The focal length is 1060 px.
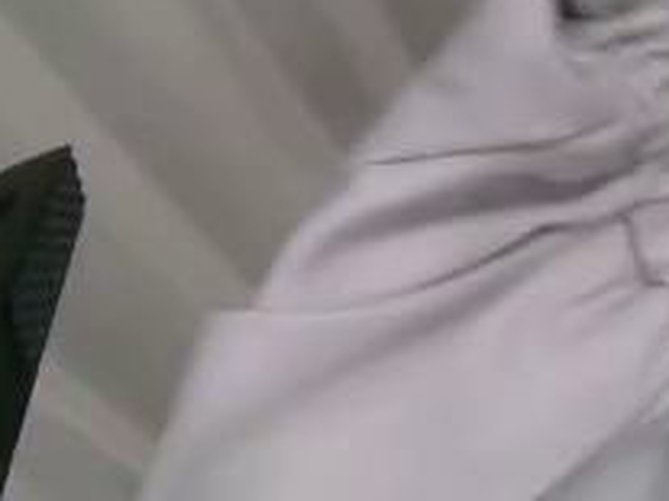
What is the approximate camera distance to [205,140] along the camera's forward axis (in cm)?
132.9

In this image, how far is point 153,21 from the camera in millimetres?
1198

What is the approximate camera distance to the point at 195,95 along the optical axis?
4.225 ft

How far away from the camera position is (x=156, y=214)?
51.77 inches

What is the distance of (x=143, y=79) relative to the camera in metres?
1.23

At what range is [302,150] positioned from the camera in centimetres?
142.2

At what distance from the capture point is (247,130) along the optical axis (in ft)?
4.42

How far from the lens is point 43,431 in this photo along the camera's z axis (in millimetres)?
1338

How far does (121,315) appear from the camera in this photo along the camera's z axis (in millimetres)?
1350
